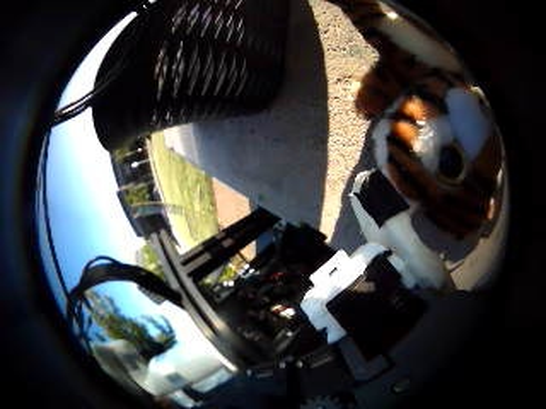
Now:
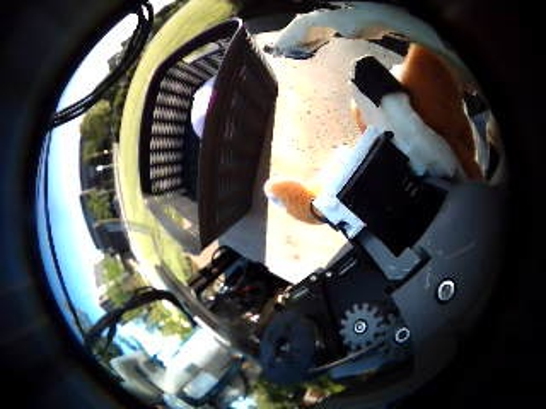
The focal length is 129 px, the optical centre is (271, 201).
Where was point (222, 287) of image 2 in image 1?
[247, 269]
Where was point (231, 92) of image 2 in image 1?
moved
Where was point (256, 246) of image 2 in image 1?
[303, 182]
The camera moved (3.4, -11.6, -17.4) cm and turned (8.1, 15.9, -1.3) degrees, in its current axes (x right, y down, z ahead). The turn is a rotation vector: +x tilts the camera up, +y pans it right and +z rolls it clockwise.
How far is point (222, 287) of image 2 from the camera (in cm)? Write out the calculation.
In image 1: (247, 269)
Lens distortion: too large to triangulate
Depth by eye ≈ 52.5 cm
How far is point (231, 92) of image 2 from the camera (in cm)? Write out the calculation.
In image 1: it moved, so can't triangulate
Depth by eye ≈ 11.1 cm
